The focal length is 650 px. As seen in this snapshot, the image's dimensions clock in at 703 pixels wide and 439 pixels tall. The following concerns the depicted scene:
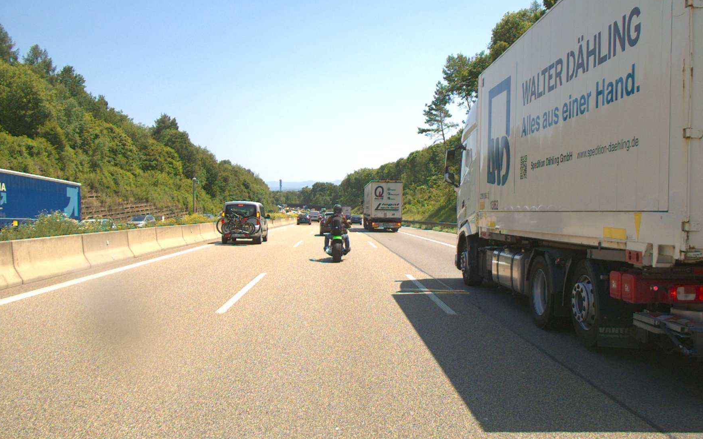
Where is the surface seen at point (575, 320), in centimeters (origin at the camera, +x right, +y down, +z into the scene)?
(260, 111, 754)

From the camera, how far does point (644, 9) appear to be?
583cm

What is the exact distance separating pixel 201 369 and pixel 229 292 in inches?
223

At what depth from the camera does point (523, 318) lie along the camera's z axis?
938 centimetres

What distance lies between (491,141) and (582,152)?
4322 mm

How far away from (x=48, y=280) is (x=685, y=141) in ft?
40.5

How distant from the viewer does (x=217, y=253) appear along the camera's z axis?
72.7 feet

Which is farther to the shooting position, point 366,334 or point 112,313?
point 112,313

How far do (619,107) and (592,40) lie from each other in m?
1.06

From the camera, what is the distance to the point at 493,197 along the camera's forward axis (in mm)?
11187

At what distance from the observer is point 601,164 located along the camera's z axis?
6.69m

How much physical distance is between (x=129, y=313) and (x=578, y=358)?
6.22 metres

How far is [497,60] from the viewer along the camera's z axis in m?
10.9

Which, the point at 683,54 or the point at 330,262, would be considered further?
the point at 330,262

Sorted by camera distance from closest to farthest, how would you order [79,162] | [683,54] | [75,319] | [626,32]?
1. [683,54]
2. [626,32]
3. [75,319]
4. [79,162]

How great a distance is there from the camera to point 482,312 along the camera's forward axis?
983 centimetres

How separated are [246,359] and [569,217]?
13.2 feet

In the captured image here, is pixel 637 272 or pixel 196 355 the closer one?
pixel 637 272

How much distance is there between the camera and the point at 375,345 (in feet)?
24.2

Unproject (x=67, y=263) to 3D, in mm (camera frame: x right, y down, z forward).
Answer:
(-6513, 960, 14863)

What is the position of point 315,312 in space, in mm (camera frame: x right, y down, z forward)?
(-543, 1326, 9713)

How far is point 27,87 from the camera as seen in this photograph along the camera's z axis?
7159 cm

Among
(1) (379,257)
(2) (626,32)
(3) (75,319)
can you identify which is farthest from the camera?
(1) (379,257)
